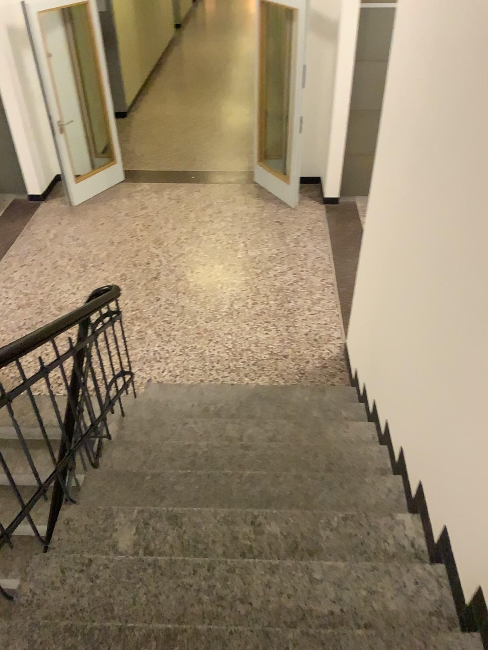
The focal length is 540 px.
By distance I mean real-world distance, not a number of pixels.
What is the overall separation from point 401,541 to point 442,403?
1.93ft

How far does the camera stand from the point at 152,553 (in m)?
2.10

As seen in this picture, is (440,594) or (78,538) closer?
(440,594)

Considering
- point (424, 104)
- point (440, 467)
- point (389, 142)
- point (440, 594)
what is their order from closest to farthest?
point (440, 594)
point (440, 467)
point (424, 104)
point (389, 142)

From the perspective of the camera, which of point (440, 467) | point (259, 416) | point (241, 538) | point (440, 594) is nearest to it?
point (440, 594)

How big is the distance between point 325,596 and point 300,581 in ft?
0.34

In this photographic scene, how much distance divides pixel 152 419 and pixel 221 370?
100 cm

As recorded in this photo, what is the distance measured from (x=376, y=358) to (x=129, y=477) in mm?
1621

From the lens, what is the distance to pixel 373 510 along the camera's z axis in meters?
2.38

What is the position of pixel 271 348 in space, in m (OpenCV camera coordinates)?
(0.25, 0.25, 4.59)

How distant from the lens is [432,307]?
224 cm

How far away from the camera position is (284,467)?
9.30ft

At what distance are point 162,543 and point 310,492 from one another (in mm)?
754

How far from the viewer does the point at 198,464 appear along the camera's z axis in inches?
113

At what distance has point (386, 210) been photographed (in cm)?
307

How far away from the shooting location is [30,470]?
2.26 m

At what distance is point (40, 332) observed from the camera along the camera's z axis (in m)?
2.19

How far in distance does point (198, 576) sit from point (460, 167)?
175 centimetres

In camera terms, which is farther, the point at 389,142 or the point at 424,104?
the point at 389,142

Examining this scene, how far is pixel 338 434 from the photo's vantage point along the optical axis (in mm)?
3256

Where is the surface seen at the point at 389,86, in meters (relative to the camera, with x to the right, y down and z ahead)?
(0.80, -1.27, 2.97)

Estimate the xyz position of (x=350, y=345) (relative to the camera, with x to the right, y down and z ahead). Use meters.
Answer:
(0.80, 0.20, 4.03)
